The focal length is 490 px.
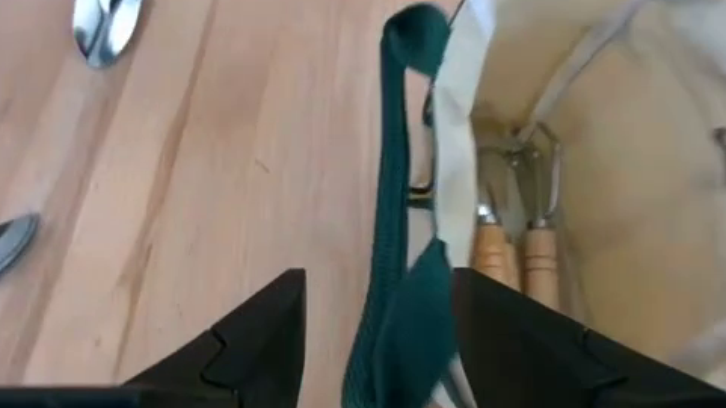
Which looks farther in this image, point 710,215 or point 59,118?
point 59,118

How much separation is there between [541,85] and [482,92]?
3.2cm

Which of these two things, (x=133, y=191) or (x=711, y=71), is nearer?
(x=711, y=71)

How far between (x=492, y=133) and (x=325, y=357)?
172mm

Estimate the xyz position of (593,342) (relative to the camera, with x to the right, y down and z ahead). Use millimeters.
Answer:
(33, 20, 72)

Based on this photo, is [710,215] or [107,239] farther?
[107,239]

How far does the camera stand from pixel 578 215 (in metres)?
0.290

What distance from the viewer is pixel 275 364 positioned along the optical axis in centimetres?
7.3

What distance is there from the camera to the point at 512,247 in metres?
0.294

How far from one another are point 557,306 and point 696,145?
112 mm

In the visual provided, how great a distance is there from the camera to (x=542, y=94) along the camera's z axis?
290mm

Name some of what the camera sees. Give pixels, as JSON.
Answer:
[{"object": "green handle strap", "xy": [396, 231]}]

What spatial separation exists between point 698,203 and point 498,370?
0.566 feet

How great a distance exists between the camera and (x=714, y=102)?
0.672ft

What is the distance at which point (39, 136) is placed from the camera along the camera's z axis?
0.962ft

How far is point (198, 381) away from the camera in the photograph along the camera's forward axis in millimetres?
58

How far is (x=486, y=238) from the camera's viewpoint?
0.277 meters

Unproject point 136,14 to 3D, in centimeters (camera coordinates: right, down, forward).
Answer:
(-16.2, -13.5, 33.7)
